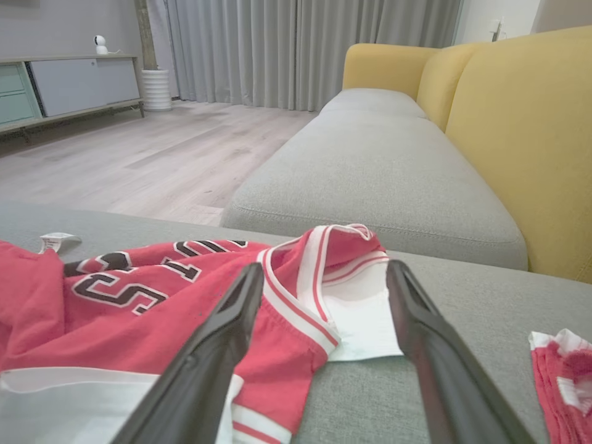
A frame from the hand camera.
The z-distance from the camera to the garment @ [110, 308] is 9.0 inches.
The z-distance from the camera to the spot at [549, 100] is 21.0 inches.
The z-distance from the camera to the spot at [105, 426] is 6.3 inches.
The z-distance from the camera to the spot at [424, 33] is 116.2 inches.
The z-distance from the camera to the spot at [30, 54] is 84.4 inches.
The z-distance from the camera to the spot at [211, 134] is 95.0 inches.
